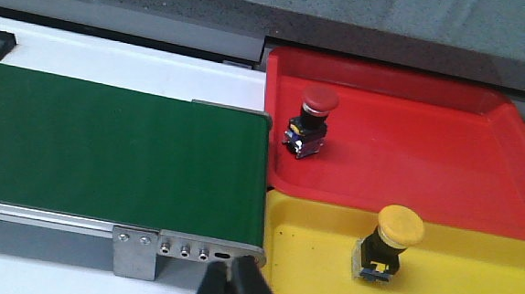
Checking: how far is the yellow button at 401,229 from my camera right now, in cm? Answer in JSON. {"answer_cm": 35.5}
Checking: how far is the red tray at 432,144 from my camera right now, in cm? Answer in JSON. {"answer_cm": 55.1}
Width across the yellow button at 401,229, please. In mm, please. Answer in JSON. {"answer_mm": 35}
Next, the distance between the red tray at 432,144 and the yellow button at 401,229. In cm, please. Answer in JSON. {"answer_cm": 23.9}
